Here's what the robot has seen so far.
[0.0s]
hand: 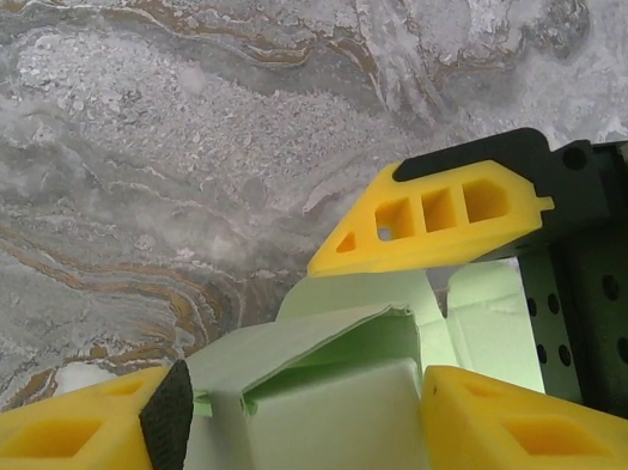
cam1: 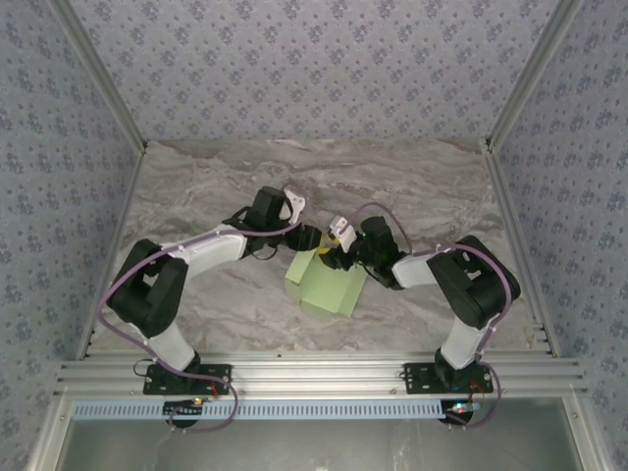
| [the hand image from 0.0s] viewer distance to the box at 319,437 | 8.5 centimetres |
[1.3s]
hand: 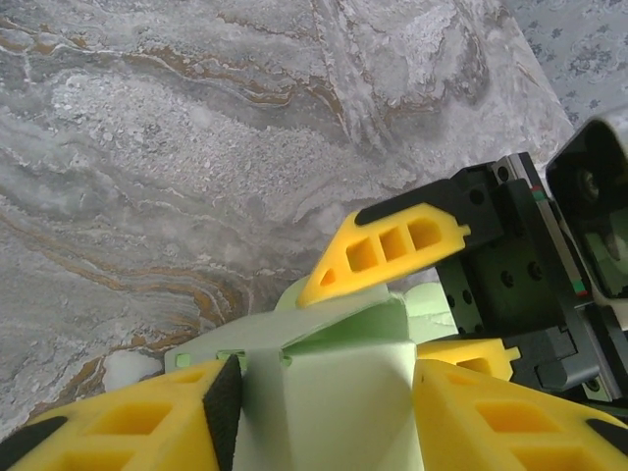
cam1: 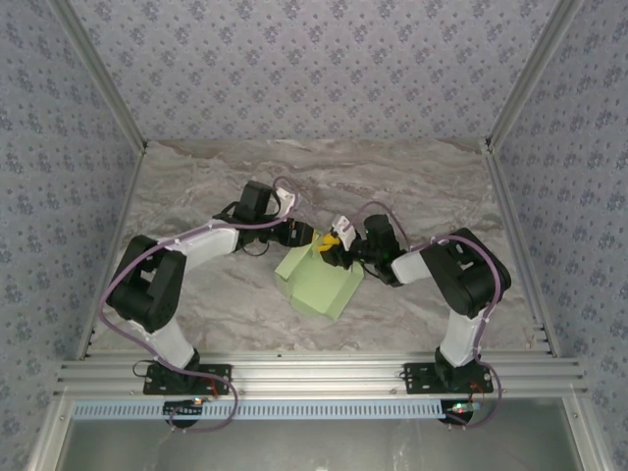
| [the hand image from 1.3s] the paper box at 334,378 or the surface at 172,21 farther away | the surface at 172,21 |
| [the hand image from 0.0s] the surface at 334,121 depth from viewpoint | 22.7 centimetres |
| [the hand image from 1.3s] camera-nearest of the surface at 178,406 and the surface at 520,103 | the surface at 178,406 |
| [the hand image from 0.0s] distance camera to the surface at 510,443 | 6.4 centimetres |
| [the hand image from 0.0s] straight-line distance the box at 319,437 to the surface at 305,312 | 10.0 centimetres |
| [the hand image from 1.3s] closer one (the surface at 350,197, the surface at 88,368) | the surface at 88,368 |
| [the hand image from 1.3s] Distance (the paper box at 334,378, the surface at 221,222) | 12.7 centimetres |
